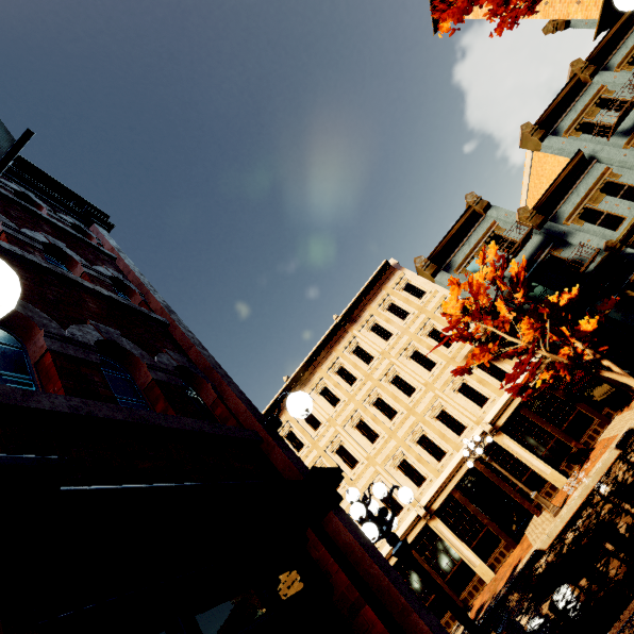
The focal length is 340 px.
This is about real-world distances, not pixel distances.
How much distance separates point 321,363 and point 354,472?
652 cm

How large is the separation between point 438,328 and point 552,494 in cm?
890

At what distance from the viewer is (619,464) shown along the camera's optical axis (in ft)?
34.5

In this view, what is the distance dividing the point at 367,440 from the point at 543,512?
26.4ft

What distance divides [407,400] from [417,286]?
6885 mm

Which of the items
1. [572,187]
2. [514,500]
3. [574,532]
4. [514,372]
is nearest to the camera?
[574,532]

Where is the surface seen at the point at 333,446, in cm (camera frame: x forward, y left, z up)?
(1924, -94, -730)

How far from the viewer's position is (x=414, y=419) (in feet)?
59.0

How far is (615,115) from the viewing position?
63.5ft

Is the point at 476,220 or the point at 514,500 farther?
the point at 476,220

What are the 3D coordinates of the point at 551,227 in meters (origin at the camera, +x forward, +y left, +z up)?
(18.25, -12.40, 4.75)

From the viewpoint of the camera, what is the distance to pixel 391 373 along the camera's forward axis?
19.5 meters

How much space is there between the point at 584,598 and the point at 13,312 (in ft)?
33.6

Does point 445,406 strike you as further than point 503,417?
Yes

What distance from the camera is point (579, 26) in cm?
2321

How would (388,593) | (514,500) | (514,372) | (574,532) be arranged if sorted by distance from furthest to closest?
1. (514,500)
2. (514,372)
3. (574,532)
4. (388,593)

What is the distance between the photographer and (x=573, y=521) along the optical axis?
10592 mm

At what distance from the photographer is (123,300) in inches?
180

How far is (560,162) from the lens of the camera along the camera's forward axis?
2072 cm

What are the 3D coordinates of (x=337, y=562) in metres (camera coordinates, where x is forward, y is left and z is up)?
(2.84, -0.17, -2.04)

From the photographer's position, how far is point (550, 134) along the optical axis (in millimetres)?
20425

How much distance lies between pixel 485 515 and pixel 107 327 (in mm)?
18493

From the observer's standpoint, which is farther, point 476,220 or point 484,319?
point 476,220
